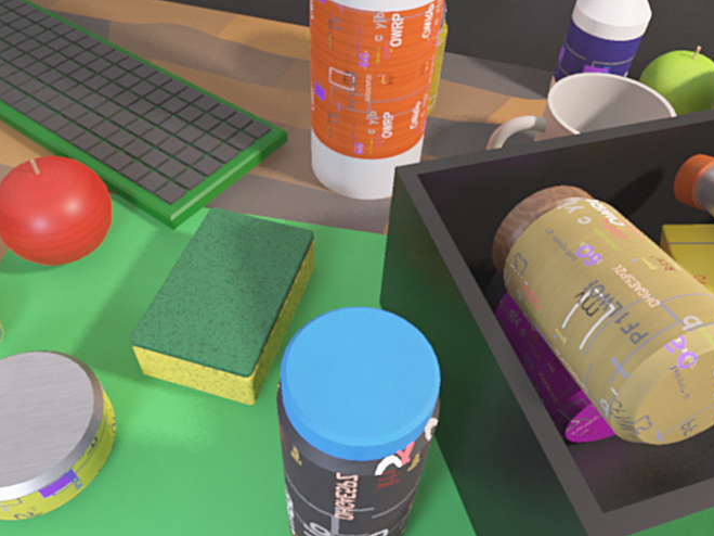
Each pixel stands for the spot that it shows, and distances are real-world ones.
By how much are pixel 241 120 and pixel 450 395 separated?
1.000ft

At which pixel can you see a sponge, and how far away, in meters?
[226, 305], 0.378 meters

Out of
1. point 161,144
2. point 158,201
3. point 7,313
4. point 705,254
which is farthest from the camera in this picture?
point 161,144

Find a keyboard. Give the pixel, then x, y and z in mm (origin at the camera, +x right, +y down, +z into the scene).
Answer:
(88,99), at (-227, -143, 535)

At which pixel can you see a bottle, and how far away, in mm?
(607, 22), 518 mm

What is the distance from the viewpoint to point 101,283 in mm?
431

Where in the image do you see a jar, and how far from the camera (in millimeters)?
[354, 435], 208 millimeters

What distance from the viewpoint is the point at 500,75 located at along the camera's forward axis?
61.7 cm

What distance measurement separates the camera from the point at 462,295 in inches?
11.27

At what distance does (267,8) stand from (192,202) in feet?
1.431

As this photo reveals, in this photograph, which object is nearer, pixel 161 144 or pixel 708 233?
pixel 708 233

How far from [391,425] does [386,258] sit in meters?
0.191

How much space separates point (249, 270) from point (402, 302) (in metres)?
0.097

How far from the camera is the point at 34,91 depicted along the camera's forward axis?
1.768ft

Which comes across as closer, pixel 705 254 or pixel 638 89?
pixel 705 254

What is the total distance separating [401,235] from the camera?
35.4 centimetres

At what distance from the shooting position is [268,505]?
342 mm

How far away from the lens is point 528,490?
261 mm

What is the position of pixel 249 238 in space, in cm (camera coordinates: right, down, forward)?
(-7.0, -1.9, 41.4)

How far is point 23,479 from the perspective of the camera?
309 millimetres

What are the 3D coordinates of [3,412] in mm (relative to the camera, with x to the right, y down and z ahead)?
(-183, 75, 331)
